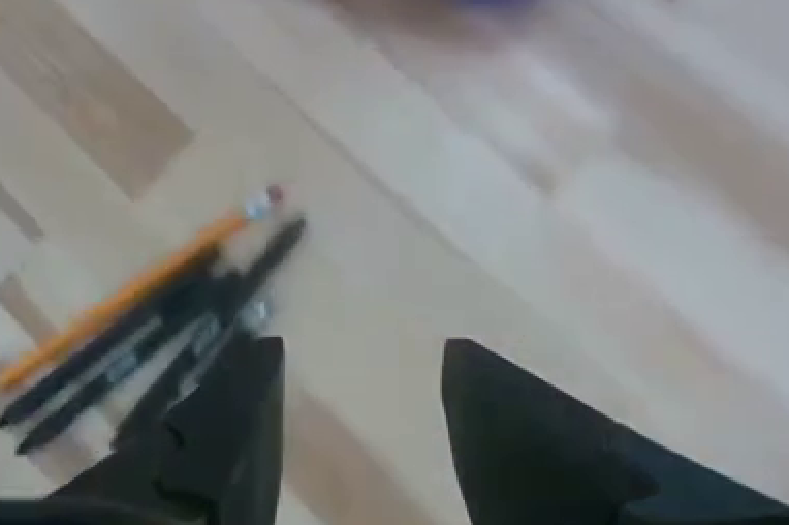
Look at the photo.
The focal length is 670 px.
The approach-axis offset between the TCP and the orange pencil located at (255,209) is 21 cm.
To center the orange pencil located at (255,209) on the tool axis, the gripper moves 3 cm to the left and 4 cm down.
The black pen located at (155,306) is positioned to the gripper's left.
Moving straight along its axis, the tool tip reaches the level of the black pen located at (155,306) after 20 cm.
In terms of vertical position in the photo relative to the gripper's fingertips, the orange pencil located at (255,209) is further up.
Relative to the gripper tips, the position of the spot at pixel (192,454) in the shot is lower.
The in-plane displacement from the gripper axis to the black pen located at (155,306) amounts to 8 cm to the left and 9 cm down.
